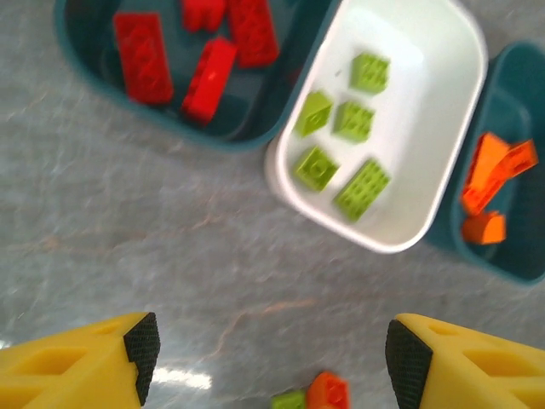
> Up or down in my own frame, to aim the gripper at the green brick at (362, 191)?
Down
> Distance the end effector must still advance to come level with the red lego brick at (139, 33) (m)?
0.215 m
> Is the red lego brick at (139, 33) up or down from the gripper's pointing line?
Up
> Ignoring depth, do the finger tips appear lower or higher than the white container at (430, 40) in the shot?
Lower
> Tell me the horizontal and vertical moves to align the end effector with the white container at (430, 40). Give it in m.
0.169 m to the right / 0.076 m up
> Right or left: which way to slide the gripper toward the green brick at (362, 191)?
Right
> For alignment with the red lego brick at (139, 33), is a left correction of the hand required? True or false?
True
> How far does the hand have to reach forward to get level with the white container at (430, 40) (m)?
0.334 m
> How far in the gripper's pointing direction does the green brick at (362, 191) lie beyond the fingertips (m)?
0.241 m
